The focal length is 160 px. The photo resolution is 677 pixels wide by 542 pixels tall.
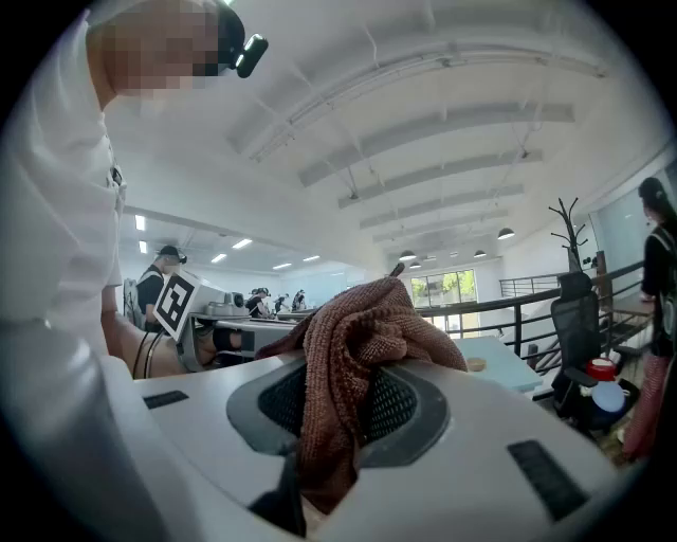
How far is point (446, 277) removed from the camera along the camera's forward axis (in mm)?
6589

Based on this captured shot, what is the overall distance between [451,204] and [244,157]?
4927 mm

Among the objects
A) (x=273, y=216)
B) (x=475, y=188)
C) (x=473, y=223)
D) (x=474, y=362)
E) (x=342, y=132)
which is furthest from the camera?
(x=473, y=223)

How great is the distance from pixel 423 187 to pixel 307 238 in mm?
3046

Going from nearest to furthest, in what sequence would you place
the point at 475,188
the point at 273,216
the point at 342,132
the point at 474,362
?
the point at 474,362, the point at 342,132, the point at 273,216, the point at 475,188

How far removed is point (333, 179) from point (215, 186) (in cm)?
217.3

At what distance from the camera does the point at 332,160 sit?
2.438m

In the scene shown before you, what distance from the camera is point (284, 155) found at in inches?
89.03

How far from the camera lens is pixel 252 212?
2210mm

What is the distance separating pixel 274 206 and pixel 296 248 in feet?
2.852

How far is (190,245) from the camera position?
14.060 ft

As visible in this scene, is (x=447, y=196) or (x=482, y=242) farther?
(x=482, y=242)

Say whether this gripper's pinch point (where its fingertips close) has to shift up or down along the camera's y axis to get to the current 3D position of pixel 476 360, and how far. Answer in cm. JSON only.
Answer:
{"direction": "down", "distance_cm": 45.4}

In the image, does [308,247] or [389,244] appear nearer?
[308,247]

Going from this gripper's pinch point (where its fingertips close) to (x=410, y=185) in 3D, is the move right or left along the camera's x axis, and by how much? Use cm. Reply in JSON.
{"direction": "right", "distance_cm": 162.1}

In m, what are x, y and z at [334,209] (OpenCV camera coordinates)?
(-0.067, -1.656, 4.025)

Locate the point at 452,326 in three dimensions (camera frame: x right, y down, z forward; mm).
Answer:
(5366, 2527, 6372)

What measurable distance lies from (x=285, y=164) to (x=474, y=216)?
586.3cm

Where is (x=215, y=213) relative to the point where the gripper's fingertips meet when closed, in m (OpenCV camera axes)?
(-1.593, -0.830, 1.634)

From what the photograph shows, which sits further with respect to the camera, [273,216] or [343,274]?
[343,274]

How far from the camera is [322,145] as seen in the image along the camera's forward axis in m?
2.114

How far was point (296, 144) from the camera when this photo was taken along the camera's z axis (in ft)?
6.705

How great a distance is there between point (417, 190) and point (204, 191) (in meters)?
4.252

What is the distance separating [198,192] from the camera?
1.516 metres

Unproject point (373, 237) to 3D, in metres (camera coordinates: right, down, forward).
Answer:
(1.430, -1.364, 6.116)

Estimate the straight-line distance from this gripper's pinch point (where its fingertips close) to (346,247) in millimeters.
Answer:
4493

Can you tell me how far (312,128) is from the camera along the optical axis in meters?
1.783
